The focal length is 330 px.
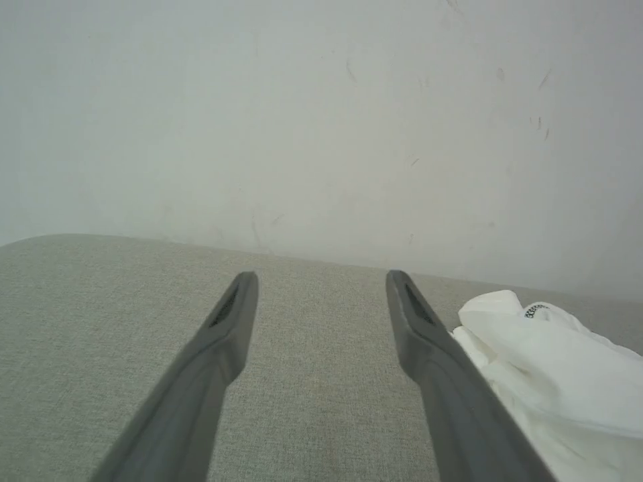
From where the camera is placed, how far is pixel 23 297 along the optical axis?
304 millimetres

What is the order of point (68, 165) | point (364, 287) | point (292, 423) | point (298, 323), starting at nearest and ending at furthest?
1. point (292, 423)
2. point (298, 323)
3. point (364, 287)
4. point (68, 165)

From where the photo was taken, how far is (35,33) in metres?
0.436

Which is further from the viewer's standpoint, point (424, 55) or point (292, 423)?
point (424, 55)

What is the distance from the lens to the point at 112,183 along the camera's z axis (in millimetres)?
538

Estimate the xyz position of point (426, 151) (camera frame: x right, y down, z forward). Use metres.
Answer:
(0.157, -0.134, 0.490)

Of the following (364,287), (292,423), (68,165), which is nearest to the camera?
(292,423)

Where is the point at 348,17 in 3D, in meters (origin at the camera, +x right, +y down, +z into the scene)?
(0.034, -0.286, 0.414)

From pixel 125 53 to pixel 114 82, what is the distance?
0.043 meters

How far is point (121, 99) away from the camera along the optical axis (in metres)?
0.475

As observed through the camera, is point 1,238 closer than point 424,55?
No

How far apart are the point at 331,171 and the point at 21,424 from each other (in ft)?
1.408

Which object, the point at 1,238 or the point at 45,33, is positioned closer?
the point at 45,33

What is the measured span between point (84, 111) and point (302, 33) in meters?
0.338

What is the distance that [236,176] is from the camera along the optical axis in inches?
20.64

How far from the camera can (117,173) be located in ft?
1.738

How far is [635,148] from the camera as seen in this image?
47.1cm

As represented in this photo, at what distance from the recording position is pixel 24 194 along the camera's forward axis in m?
0.553

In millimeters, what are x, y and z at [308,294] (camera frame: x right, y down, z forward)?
(-14, 57, 353)

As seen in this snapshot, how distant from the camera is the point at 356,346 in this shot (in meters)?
0.284

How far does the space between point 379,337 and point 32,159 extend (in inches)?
23.49

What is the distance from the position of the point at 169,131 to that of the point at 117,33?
5.45 inches

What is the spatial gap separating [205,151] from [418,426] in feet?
1.492
